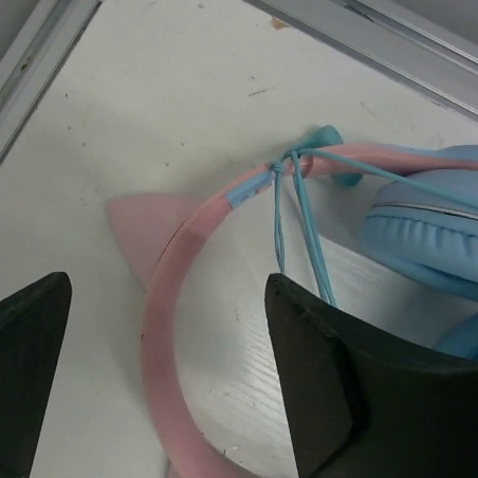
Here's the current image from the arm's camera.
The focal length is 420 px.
In this image, how far are the gripper's fingertips from the pink cat ear at (144, 220)? I need it in millimeters.
68 millimetres
If the hand keeps moving straight where it points, how far until the fingertips are level with the headphones at (440, 225)? I need it in millimeters.
20 millimetres
Is the headphones at (440, 225) positioned to the left or right of the gripper in this frame?
right
In this image, how far are the gripper's fingertips from the pink headband? I need it in millimeters.
99 millimetres
